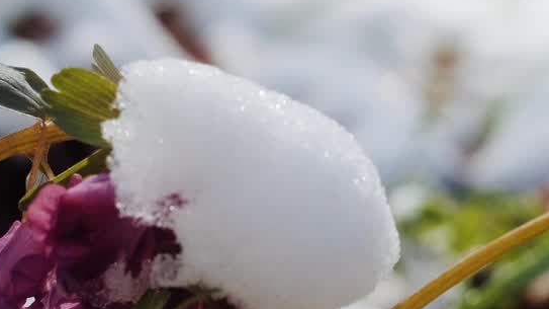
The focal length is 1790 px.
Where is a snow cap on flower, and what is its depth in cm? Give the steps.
Pixel: (249, 192)
Opposite edges: (119, 91), (373, 288)
Apparent size = √((373 − 119)² + (288 − 91)²) = 321 px
True size ≈ 4.0 cm
Distance = focal length × true size ÷ apparent size = 1790 × 4.0 ÷ 321 = 22.3 cm
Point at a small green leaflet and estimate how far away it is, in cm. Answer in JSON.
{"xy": [39, 97], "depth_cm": 22.9}
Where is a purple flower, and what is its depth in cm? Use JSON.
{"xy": [73, 271], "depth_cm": 22.0}
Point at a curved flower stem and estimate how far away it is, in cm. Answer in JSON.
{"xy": [493, 255], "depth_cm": 24.1}
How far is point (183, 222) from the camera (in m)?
0.220
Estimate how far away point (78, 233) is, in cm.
21.9
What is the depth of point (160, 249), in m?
0.223
